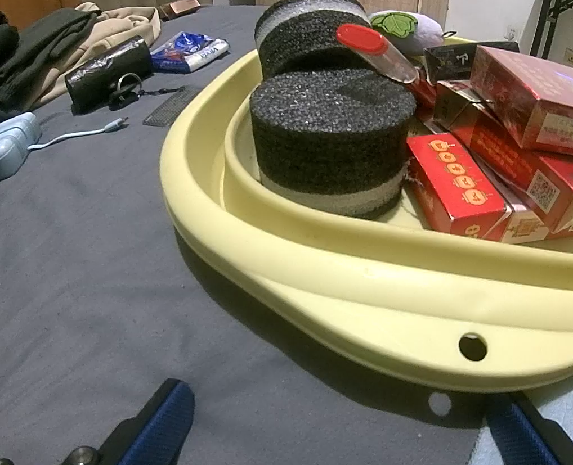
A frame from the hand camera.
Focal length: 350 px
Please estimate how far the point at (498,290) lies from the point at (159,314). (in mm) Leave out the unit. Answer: 115
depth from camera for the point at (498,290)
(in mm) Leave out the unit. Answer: 76
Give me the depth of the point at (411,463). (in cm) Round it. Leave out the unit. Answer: 8
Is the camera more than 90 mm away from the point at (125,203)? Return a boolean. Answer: true
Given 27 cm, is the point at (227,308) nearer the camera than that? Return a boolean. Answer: true
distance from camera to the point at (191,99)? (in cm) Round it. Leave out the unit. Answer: 25
